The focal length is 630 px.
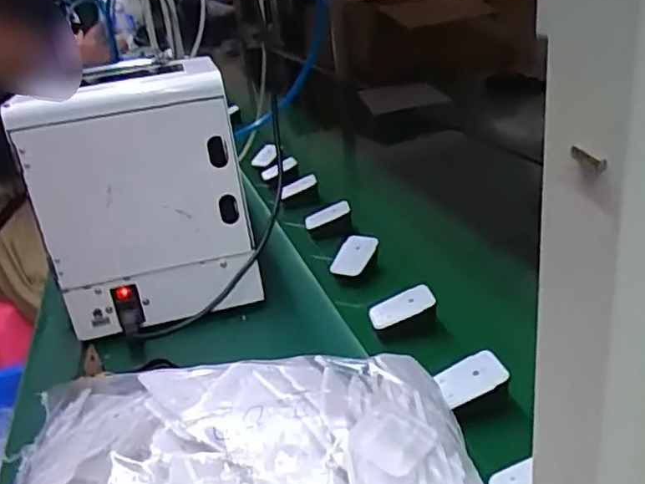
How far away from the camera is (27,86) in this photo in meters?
1.426

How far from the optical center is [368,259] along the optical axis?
765mm

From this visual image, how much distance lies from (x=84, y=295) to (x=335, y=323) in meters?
0.276

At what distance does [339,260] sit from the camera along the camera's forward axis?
0.779 metres

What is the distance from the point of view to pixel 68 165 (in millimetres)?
624

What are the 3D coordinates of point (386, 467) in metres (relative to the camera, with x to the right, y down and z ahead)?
(0.037, 0.131, 0.364)

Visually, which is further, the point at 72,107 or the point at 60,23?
the point at 60,23

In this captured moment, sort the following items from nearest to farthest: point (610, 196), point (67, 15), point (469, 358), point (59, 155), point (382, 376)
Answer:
1. point (610, 196)
2. point (382, 376)
3. point (469, 358)
4. point (59, 155)
5. point (67, 15)

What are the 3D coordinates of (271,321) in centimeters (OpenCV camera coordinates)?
(-5.8, 9.0, 71.5)

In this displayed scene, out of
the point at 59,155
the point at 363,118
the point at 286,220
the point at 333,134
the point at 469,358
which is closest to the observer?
the point at 469,358

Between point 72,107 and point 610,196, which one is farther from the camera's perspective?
point 72,107

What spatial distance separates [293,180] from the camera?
1.046 meters

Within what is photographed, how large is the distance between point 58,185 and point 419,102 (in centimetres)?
106.5

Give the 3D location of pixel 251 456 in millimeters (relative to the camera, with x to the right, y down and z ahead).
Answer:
(-42, 127, 371)

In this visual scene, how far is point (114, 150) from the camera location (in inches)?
24.45

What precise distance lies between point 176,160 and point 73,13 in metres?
0.849

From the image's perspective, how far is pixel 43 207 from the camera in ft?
2.138

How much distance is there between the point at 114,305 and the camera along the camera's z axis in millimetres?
701

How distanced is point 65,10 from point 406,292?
1.032m

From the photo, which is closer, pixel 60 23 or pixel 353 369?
pixel 353 369

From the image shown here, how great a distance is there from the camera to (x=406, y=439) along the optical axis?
385mm

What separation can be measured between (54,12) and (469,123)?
1.051m

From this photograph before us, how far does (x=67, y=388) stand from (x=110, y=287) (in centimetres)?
17.4
